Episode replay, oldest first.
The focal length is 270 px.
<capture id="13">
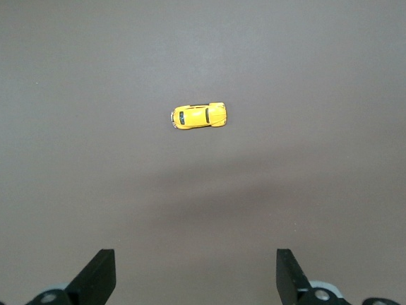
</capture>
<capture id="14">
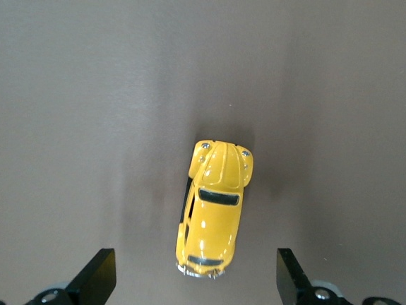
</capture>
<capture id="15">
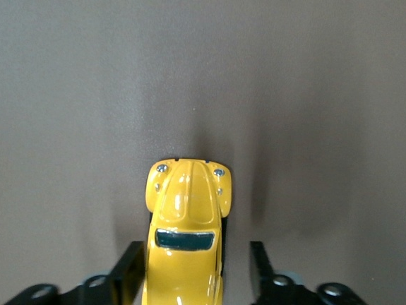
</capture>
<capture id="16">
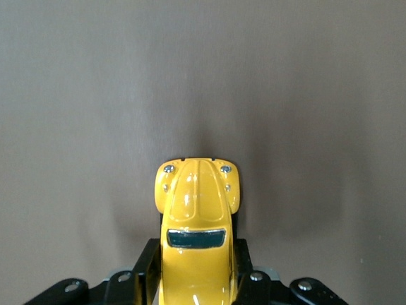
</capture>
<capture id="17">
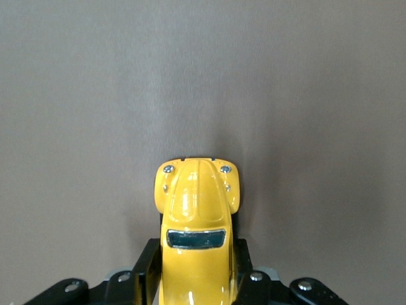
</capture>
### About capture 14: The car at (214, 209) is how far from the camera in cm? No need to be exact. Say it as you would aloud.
Nineteen centimetres

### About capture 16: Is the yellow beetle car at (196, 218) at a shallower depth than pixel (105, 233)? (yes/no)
Yes

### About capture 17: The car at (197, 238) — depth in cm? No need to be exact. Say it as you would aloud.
Fourteen centimetres

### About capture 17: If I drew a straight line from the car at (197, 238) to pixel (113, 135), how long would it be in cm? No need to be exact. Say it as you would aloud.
Eight centimetres

